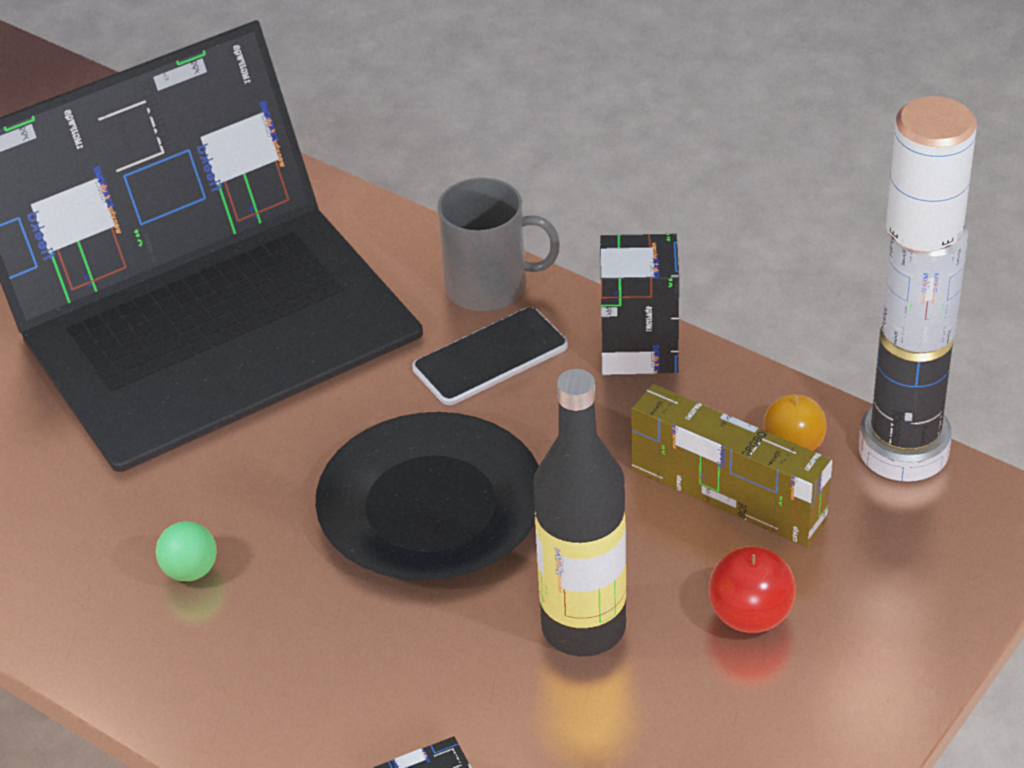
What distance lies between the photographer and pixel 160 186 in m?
2.345

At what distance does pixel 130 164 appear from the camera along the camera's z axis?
2.325 meters

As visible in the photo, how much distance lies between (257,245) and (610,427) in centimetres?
45.5

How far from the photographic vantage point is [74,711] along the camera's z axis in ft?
6.483

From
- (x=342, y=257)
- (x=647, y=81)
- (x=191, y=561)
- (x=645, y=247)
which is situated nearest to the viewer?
(x=191, y=561)

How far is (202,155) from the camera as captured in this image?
235.9cm

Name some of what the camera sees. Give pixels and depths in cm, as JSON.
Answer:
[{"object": "ball", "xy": [186, 551], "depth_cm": 204.0}, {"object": "mug", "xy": [487, 243], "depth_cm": 225.9}]

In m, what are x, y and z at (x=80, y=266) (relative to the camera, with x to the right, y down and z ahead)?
(-0.443, -0.121, 2.325)

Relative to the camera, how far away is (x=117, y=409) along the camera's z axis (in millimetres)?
2225

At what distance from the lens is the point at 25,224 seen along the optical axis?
90.09 inches

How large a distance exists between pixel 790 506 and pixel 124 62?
2305 mm

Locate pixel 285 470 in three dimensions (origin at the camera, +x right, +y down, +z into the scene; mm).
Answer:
(-217, 83, 2173)

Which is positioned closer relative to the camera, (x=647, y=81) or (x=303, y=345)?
(x=303, y=345)

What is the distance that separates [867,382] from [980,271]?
314 millimetres

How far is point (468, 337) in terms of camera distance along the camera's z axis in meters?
2.283

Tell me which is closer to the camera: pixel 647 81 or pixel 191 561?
pixel 191 561

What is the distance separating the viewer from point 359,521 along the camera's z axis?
6.928ft

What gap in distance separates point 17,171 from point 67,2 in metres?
1.998
